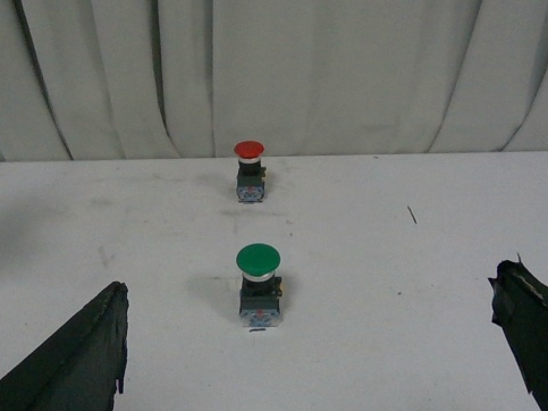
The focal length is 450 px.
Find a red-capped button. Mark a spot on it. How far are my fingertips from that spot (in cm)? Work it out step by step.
Where the fingertips would meet: pixel (292, 284), depth ≈ 10.0 cm
Red-capped button: pixel (247, 149), depth ≈ 57.7 cm
Forward = object depth − fingertip depth = 57.7 − 10.0 = 47.7 cm
Right of the fingertips ≈ -1.9 cm
Down from the fingertips ≈ -6.5 cm
Straight-line distance = √(forward² + right² + down²) = √(47.7² + (-1.9)² + (-6.5)²) = 48.2 cm
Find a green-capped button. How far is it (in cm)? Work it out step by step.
Position in the image: (258, 259)
Edges: (240, 267), (276, 251)
Size in the image = √((276 − 240)² + (267 − 251)²) = 39 px
True size ≈ 3.6 cm
Depth = focal length × true size ÷ size in the image = 450 × 3.6 ÷ 39 = 41.5 cm
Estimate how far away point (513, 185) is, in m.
0.623
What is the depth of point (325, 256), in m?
0.510
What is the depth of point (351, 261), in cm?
49.9
